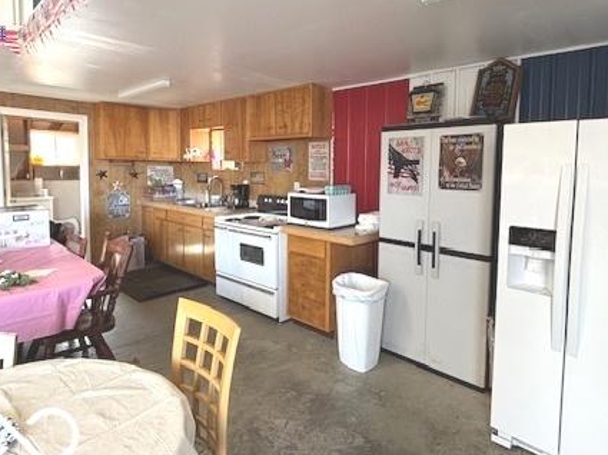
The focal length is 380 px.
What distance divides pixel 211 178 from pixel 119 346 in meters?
2.69

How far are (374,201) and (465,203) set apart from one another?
122 centimetres

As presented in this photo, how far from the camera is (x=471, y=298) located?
2449 mm

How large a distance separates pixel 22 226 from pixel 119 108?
8.12 ft

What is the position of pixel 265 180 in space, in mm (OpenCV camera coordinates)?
(-434, -582, 4637)

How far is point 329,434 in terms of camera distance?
2204 millimetres

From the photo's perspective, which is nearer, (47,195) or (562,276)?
(562,276)

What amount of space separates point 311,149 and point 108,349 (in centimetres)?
249

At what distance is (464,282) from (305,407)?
4.16ft

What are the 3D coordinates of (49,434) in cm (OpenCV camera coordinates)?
(-66, 54, 116)

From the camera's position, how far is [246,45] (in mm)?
2503

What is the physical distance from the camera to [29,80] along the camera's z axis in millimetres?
3928

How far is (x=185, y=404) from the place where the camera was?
1275 millimetres

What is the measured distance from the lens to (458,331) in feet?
8.33

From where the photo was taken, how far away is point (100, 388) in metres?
1.36

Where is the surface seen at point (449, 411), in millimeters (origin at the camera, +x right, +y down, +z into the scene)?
(900, 1103, 2338)

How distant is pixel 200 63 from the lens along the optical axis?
3025mm

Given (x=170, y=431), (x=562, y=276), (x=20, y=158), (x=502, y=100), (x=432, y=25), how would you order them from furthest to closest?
1. (x=20, y=158)
2. (x=502, y=100)
3. (x=432, y=25)
4. (x=562, y=276)
5. (x=170, y=431)

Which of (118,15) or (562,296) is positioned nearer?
(562,296)

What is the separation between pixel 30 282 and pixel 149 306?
1.92 meters

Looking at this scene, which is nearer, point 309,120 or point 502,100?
point 502,100

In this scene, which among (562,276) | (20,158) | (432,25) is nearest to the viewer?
(562,276)

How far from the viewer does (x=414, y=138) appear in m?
2.63
